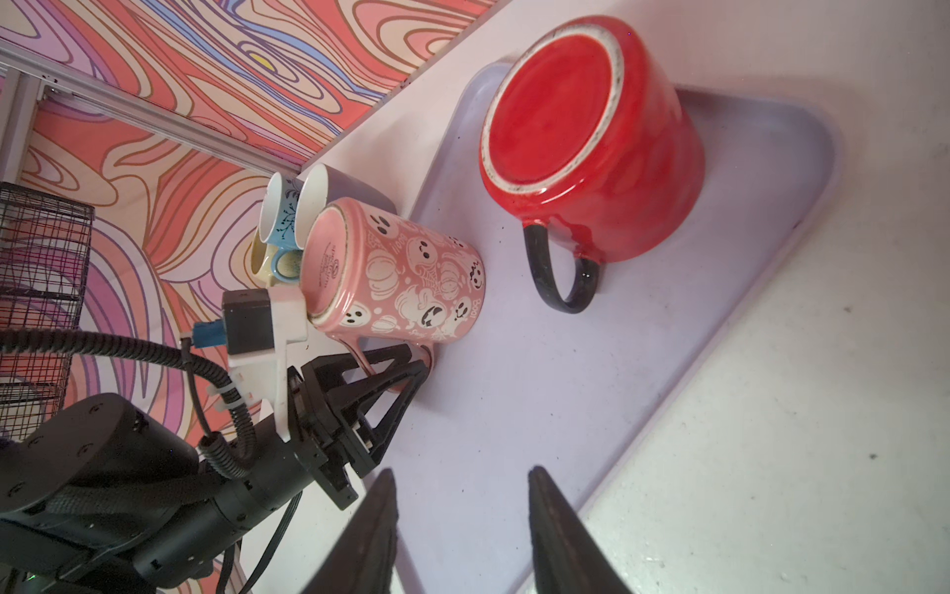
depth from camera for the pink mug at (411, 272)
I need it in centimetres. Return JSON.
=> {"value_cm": 22.6}
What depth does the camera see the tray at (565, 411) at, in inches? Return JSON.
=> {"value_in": 8.2}
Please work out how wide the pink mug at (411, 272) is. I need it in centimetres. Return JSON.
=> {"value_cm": 13.4}
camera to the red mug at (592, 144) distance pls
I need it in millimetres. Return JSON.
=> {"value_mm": 127}
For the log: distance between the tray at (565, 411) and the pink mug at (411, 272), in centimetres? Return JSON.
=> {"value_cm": 13.0}
